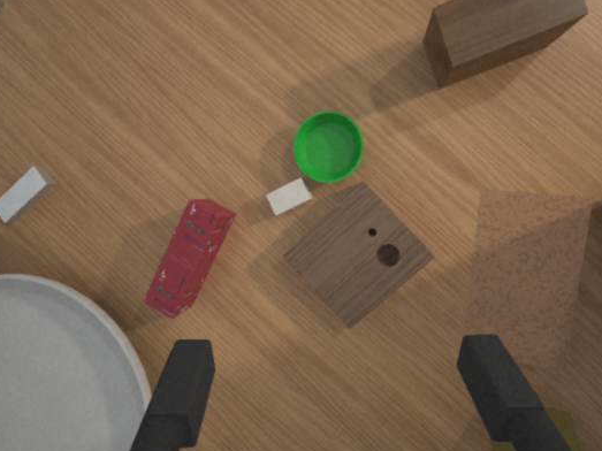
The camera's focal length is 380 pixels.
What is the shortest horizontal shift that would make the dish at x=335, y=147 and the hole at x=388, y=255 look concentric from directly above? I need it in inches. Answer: 4
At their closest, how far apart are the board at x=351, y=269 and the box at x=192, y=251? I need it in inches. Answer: 2
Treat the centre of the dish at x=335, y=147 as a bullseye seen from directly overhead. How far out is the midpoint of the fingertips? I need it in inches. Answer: 3
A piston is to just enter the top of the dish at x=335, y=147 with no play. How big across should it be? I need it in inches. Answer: 2
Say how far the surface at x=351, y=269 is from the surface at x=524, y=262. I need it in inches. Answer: 5
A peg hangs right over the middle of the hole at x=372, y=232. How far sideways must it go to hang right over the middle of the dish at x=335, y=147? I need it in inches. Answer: 3
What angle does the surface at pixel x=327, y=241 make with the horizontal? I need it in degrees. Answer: 0
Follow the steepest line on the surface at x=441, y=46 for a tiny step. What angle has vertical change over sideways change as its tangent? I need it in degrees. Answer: 88
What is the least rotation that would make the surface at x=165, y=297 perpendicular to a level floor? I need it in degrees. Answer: 90
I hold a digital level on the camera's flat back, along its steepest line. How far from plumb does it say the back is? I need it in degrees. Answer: 77
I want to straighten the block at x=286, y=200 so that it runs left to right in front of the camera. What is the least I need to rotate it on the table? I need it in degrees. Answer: 26
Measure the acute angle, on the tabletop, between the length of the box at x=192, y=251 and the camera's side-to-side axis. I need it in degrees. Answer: 63
